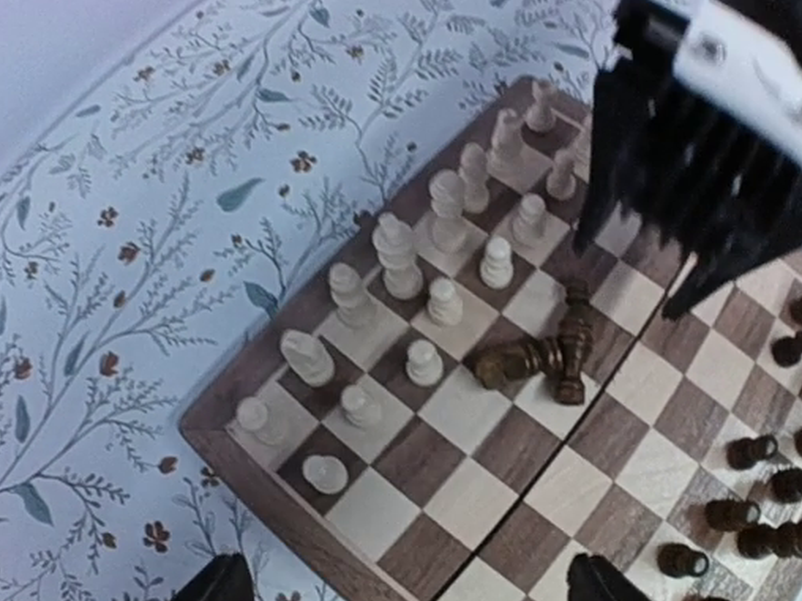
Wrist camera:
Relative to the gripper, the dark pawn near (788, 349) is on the right.
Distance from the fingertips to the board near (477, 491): 5 inches.
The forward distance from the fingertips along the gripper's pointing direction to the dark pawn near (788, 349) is 5 inches.
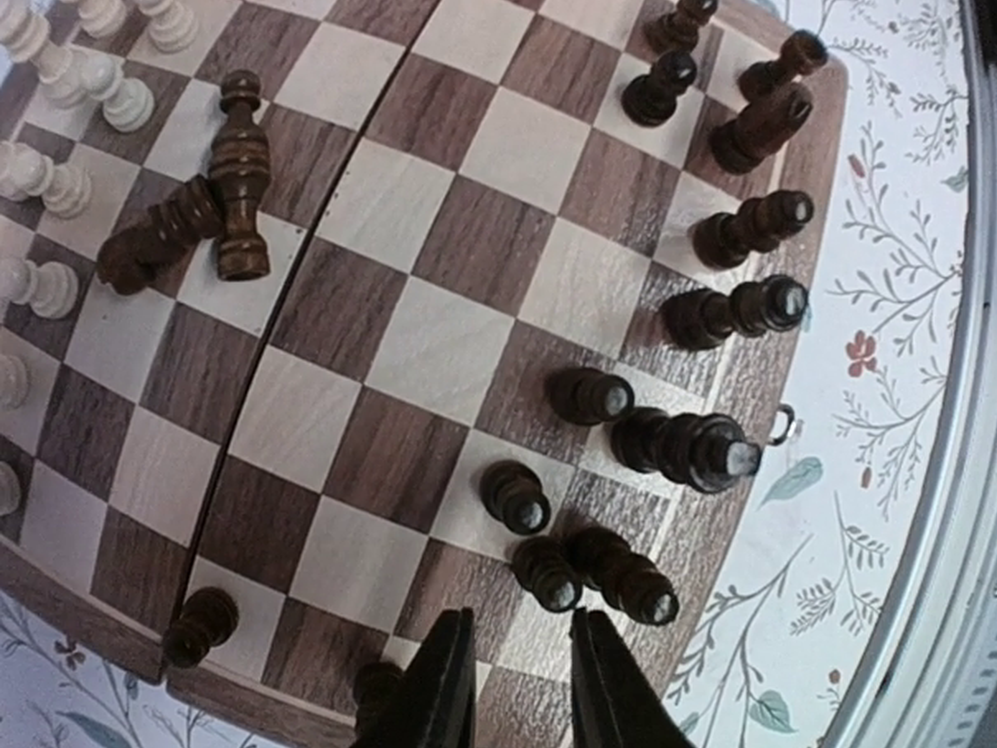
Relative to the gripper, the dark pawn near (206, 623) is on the left.
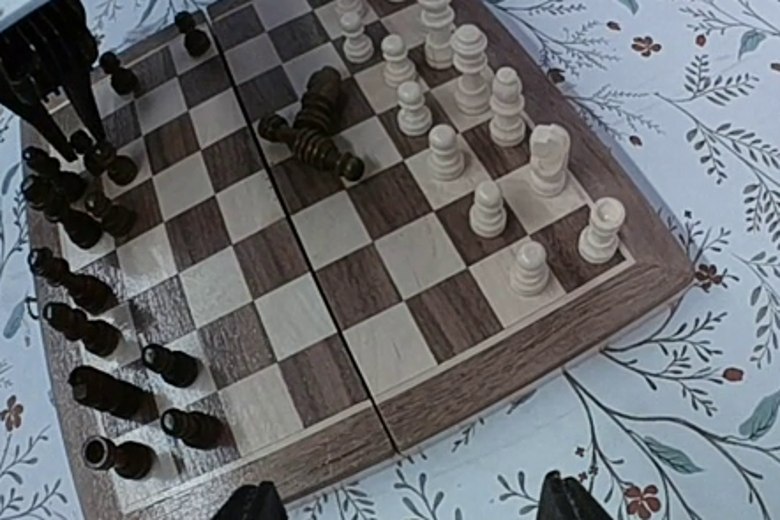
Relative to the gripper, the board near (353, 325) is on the left.
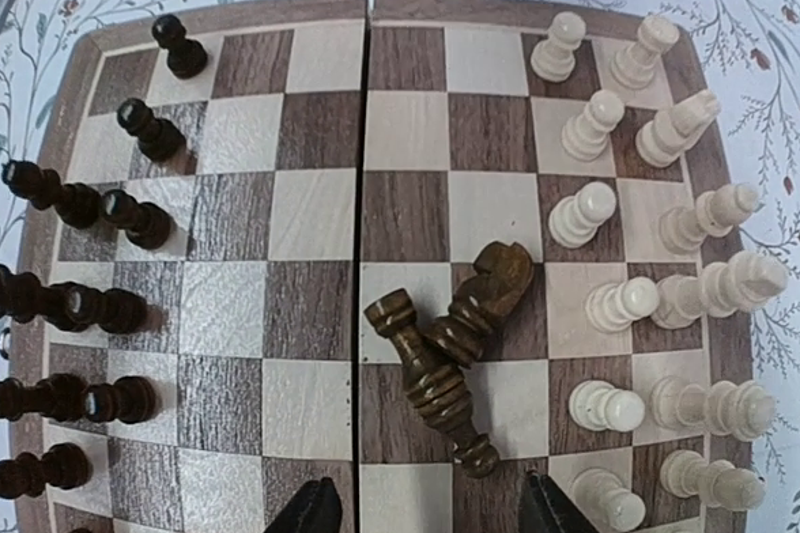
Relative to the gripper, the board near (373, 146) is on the left.
